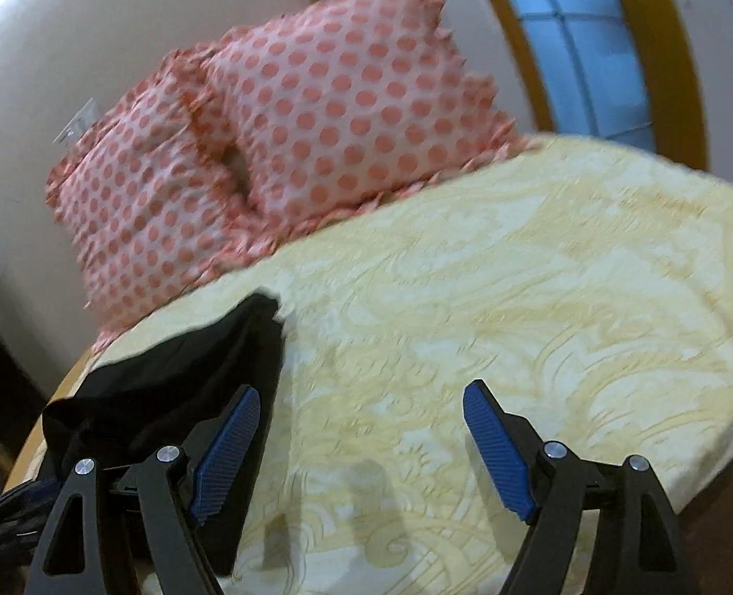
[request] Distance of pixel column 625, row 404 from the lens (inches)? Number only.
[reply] 3.6
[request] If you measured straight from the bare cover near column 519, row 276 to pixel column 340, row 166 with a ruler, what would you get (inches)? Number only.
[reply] 12.2
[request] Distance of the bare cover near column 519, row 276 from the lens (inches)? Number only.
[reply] 7.4
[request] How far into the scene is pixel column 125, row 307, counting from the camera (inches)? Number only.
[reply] 19.7
